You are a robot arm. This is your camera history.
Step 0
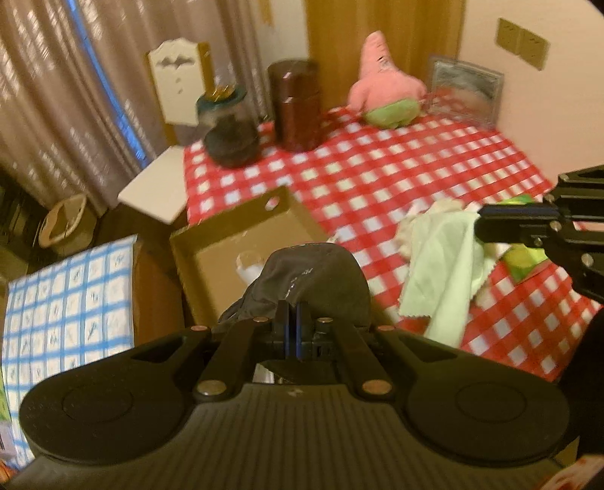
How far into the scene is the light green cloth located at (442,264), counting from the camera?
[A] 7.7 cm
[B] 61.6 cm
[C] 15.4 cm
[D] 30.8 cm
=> [C] 15.4 cm
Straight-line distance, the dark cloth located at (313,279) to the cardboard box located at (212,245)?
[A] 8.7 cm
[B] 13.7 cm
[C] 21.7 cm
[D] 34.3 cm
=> [D] 34.3 cm
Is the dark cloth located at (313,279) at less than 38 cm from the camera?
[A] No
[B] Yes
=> [B] Yes
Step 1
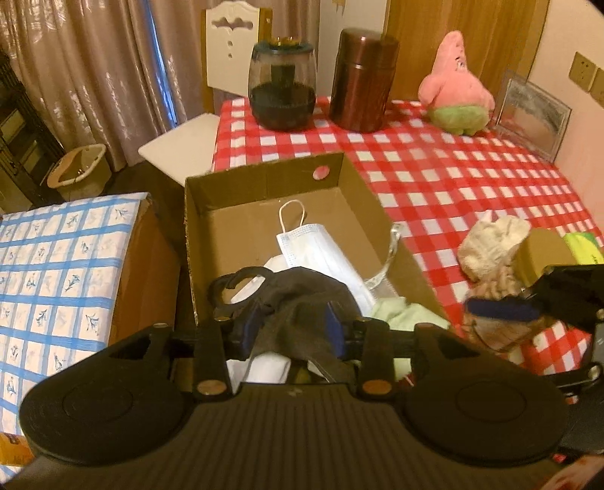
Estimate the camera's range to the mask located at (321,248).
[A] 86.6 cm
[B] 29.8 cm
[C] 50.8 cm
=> [B] 29.8 cm
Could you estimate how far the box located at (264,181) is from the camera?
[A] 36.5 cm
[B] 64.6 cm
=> [A] 36.5 cm
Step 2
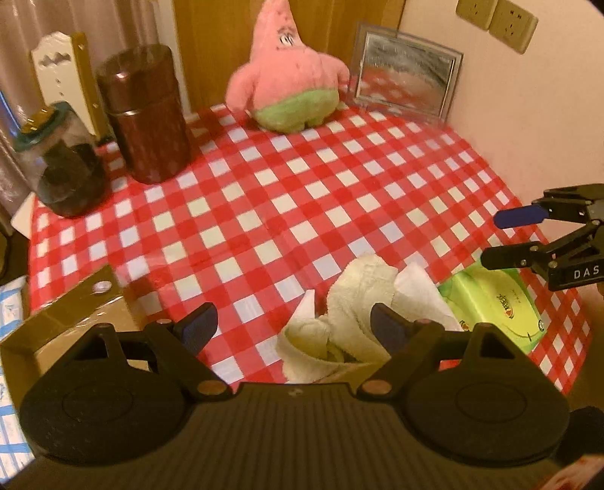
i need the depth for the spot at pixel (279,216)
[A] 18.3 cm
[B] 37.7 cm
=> [B] 37.7 cm
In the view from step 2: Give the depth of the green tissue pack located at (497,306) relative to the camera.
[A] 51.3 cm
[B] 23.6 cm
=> [B] 23.6 cm
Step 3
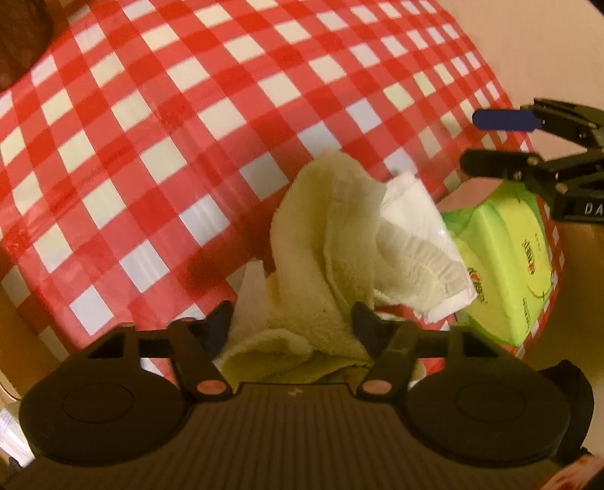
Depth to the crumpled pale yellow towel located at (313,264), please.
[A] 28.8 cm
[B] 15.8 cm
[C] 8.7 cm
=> [B] 15.8 cm
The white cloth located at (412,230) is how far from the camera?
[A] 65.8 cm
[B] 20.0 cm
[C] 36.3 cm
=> [B] 20.0 cm
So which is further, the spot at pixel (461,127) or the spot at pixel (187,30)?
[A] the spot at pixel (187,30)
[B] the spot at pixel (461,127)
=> [B] the spot at pixel (461,127)
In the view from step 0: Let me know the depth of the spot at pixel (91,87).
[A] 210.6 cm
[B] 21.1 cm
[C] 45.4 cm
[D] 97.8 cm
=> [D] 97.8 cm
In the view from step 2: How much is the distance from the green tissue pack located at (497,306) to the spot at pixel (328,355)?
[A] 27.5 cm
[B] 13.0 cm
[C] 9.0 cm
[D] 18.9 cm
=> [D] 18.9 cm
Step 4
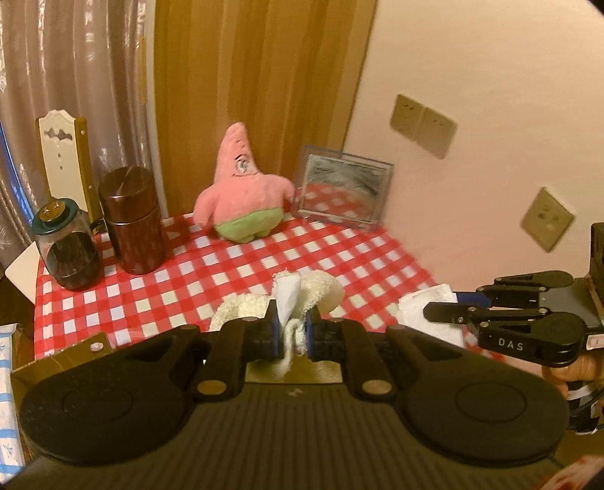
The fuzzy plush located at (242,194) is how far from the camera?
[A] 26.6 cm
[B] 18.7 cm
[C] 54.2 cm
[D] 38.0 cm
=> [C] 54.2 cm
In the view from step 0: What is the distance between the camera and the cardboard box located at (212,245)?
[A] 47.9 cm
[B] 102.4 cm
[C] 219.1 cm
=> [A] 47.9 cm
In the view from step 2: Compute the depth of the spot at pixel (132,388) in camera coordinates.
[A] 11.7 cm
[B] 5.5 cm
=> [B] 5.5 cm
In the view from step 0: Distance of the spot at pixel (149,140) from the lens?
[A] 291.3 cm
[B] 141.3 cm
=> [B] 141.3 cm
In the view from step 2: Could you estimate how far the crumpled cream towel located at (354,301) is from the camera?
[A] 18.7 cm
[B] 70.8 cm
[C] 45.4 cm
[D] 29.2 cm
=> [D] 29.2 cm
